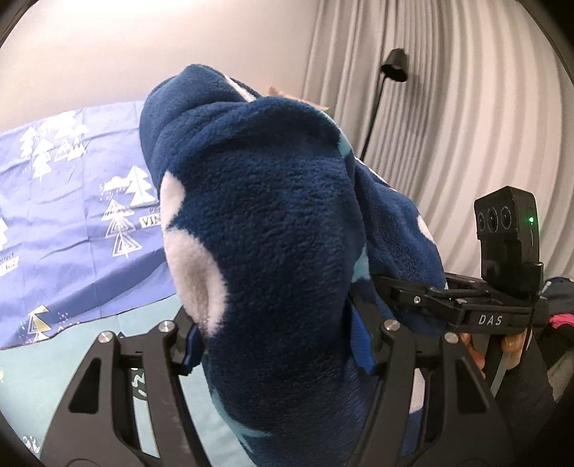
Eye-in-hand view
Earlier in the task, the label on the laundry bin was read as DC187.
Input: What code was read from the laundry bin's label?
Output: The code read from the laundry bin's label was DC187.
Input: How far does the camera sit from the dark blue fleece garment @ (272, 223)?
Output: 2.9 inches
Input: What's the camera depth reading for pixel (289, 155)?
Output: 3.2 inches
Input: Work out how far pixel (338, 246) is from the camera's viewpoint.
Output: 3.2 inches
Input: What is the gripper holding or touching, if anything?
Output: The gripper is holding a bunched-up dark blue fabric item with pale patches.
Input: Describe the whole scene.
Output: Black gripper fingers hold up a bunched dark blue cloth with pale patches over a bed. The bed has a teal cover and blue bedding printed with white trees, with light curtains behind it. On the right, there is another black gripper and part of a person's hand.
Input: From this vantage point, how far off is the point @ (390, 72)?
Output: 27.2 inches
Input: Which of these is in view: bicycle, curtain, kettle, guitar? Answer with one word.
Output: Curtain
